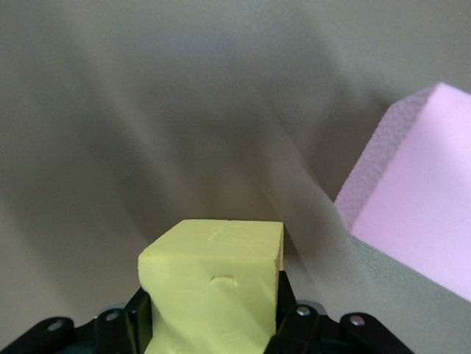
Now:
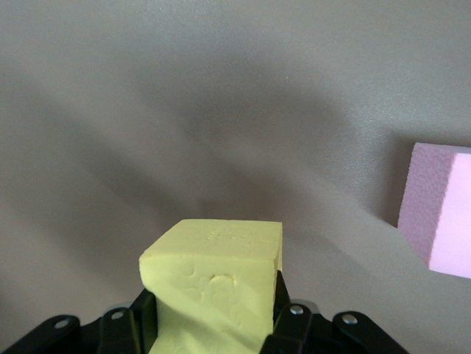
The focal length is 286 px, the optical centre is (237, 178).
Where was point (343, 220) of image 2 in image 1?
[277, 172]
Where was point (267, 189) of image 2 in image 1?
[204, 107]
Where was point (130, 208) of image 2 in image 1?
[38, 79]
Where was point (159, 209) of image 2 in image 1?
[72, 91]
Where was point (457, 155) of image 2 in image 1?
[440, 87]
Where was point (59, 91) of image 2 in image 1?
out of view
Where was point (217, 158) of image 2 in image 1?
[159, 50]
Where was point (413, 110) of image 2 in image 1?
[403, 65]
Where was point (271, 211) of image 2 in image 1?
[199, 135]
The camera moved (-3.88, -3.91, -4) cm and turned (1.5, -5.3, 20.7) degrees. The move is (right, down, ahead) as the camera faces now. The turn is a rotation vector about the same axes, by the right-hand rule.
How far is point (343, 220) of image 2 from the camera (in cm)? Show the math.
Same point in image 1: (277, 172)
Lens distortion: small
Corrected for the turn = (277, 172) rotated by (-1.5, 5.3, -20.7) degrees = (300, 161)
Disparity in y = 161 - 220 = -59 px
Pixels from centre = 161 - 178 = -17 px
Depth = (focal length * move down - pixels from centre * move ahead) / disparity = (286 * (-3.91) - (-17) * (-4)) / (-59) = (-1118.26 - 68) / (-59) = -1186.26 / (-59) = 20.1 cm
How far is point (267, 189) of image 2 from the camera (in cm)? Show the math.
Same point in image 1: (204, 107)
Lens distortion: small
Corrected for the turn = (204, 107) rotated by (-1.5, 5.3, -20.7) degrees = (209, 127)
Disparity in y = 127 - 189 = -62 px
Pixels from centre = 127 - 178 = -51 px
Depth = (focal length * move down - pixels from centre * move ahead) / disparity = (286 * (-3.91) - (-51) * (-4)) / (-62) = (-1118.26 - 204) / (-62) = -1322.26 / (-62) = 21.3 cm
